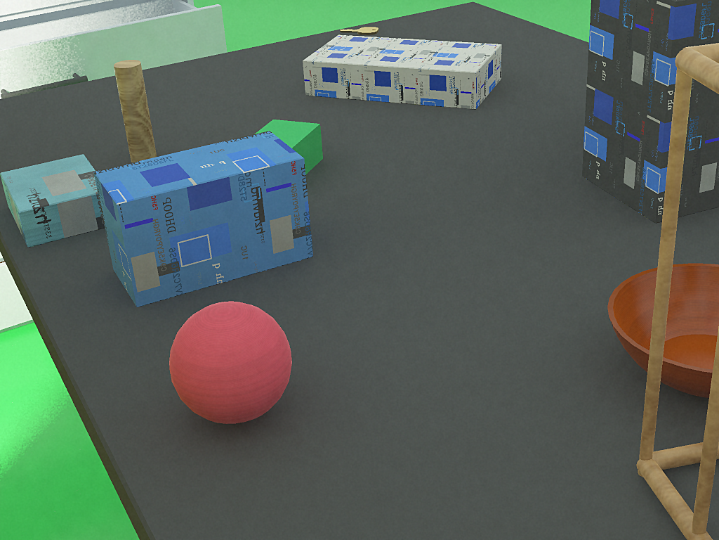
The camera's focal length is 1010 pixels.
The depth of the box at <53, 200> is 76 cm.
From the camera's viewpoint, the farther of the key at <363, 31> and the ball at <230, 362> is the key.
Seen from the camera, pixel <218, 380> lies at a depth of 52 cm.
In the comparison between pixel <645, 300> and pixel <324, 479>, the closer to the camera is pixel <324, 479>.
Straight-line distance, the key at <363, 31> to pixel <520, 299>: 64 cm.
